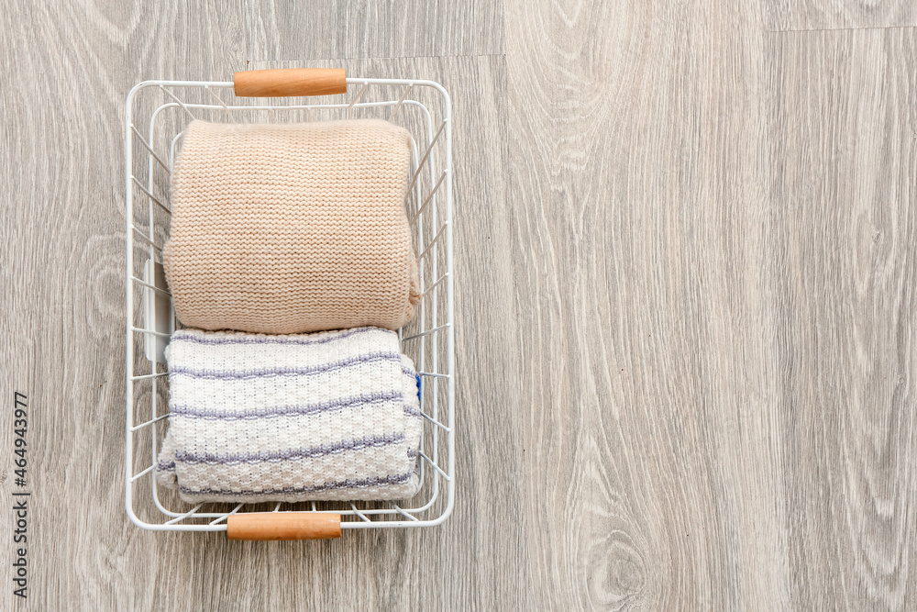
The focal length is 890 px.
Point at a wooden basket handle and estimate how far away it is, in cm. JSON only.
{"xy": [283, 526], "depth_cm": 61.6}
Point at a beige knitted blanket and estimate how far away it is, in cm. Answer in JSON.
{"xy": [291, 228], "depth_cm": 61.7}
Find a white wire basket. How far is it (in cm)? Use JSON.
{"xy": [158, 313], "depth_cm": 67.5}
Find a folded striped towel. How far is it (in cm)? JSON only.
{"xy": [291, 417], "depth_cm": 63.6}
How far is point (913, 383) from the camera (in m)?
0.770
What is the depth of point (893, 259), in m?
0.772
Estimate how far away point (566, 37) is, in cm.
75.9
